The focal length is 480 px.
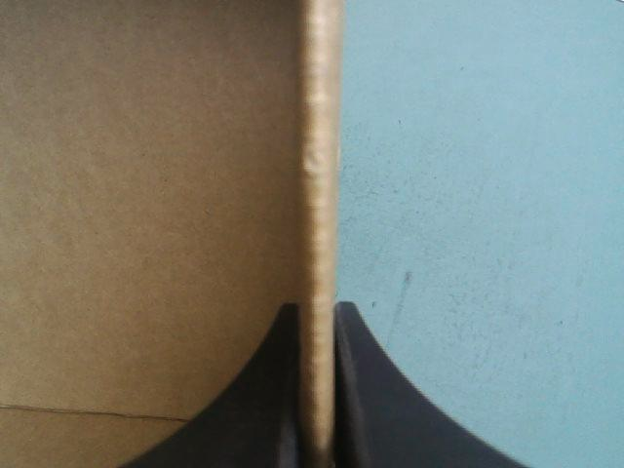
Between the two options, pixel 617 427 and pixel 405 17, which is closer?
pixel 617 427

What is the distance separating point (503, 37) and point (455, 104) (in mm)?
93

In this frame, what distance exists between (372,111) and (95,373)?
13.34 inches

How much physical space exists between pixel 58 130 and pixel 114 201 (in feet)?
0.10

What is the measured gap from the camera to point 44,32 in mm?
159

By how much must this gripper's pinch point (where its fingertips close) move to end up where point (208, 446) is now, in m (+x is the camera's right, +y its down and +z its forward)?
(-0.015, -0.001, -0.059)

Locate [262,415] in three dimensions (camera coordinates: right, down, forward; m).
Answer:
(-0.007, 0.030, 0.072)

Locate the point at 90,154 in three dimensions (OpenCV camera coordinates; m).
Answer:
(-0.075, -0.019, 0.165)

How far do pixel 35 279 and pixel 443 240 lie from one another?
322 millimetres

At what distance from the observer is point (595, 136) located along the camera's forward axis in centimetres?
45.7

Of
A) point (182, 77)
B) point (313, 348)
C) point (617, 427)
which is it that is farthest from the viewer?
point (617, 427)

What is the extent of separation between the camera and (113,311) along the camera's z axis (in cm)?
17.5

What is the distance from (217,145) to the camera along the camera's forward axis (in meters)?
0.16

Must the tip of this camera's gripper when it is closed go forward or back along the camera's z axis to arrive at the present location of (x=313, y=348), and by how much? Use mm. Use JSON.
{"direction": "back", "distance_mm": 37}

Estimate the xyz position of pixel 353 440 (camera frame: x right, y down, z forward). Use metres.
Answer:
(0.006, 0.032, 0.068)

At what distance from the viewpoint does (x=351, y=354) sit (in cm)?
9.3

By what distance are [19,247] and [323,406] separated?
5.42 inches

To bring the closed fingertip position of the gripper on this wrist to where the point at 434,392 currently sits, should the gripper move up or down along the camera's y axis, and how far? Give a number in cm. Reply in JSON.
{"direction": "down", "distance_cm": 11.0}

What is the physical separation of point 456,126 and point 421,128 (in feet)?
0.11

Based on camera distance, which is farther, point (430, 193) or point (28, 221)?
point (430, 193)

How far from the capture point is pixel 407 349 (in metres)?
0.39

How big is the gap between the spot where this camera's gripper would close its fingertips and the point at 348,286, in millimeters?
281

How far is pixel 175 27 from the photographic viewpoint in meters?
0.15

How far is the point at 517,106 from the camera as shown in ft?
1.51

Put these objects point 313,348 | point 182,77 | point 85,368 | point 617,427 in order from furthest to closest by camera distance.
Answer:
1. point 617,427
2. point 85,368
3. point 182,77
4. point 313,348

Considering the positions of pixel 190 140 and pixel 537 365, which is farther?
pixel 537 365

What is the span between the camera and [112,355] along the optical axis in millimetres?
178
